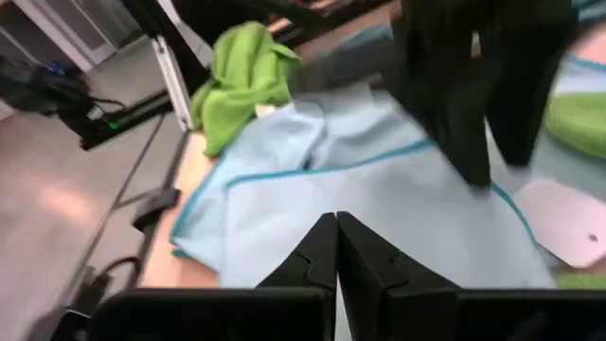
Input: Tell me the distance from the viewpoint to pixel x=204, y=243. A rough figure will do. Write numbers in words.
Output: twenty-five centimetres
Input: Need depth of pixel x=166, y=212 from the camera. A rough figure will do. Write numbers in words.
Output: thirty-three centimetres
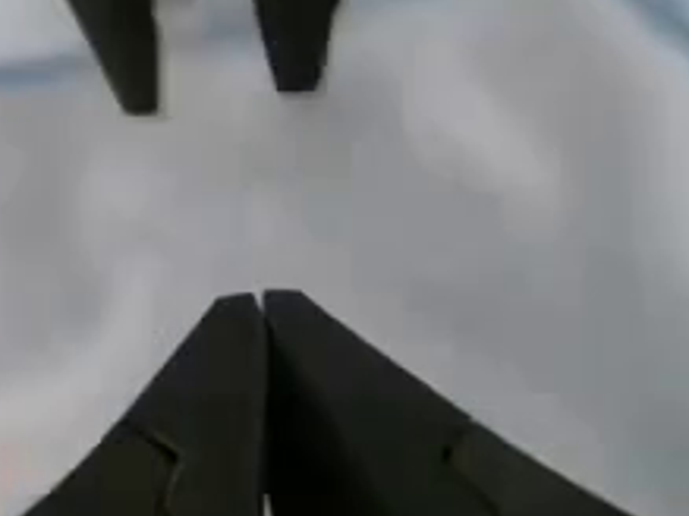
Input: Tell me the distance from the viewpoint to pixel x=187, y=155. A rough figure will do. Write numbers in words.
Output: twenty-three centimetres
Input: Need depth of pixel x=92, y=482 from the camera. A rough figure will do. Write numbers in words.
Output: seven centimetres
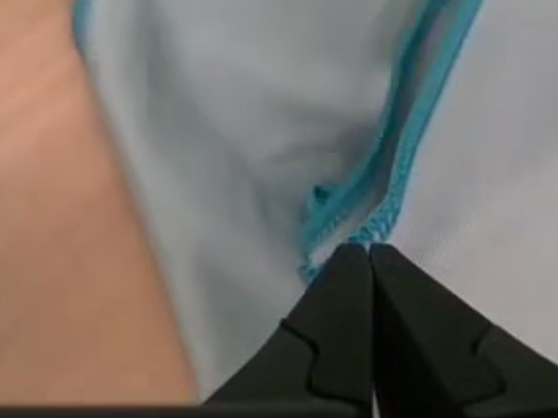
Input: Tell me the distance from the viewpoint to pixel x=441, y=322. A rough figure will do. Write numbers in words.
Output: eight centimetres
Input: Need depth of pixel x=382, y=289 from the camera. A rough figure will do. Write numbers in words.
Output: nine centimetres
